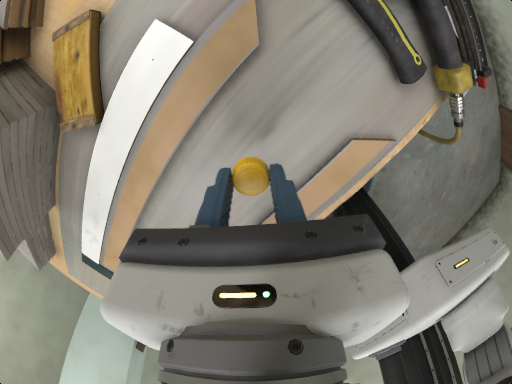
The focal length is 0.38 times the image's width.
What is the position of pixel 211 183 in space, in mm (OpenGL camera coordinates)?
(-56, 11, -239)

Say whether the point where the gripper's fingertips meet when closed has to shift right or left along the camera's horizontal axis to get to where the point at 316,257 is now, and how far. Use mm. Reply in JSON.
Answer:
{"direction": "right", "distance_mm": 25}

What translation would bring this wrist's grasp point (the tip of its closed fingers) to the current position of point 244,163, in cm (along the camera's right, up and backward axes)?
(-0.5, 0.8, 1.7)

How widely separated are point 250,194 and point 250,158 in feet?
0.098

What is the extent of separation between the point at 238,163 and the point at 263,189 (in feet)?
0.096

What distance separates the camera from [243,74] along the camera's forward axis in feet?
0.556

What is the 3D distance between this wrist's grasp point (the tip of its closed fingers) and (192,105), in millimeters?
98

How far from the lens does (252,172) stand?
14.9 cm

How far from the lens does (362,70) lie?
0.162 meters

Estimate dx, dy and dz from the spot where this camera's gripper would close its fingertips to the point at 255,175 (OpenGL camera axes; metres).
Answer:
(0.004, -0.001, 0.013)

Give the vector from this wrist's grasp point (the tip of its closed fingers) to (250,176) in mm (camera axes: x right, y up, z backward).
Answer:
(0, -2, 12)

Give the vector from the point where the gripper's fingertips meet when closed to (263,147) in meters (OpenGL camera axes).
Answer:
(0.013, 0.037, -0.051)

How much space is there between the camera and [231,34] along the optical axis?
5.46 inches

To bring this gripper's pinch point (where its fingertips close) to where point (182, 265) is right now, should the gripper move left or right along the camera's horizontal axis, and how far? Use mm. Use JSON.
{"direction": "left", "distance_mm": 23}

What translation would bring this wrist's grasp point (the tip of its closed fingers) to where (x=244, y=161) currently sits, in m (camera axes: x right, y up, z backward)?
(-0.005, 0.010, 0.014)

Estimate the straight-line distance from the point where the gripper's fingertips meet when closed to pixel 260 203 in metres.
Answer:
0.099

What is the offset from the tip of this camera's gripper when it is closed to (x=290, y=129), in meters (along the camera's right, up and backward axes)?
(0.042, 0.055, -0.040)

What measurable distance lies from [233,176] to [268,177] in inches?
1.09

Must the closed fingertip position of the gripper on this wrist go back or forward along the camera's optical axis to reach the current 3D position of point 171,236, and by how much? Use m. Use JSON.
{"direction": "back", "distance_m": 0.089}

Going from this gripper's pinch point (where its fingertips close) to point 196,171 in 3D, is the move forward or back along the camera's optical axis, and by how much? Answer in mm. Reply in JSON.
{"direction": "forward", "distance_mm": 66}
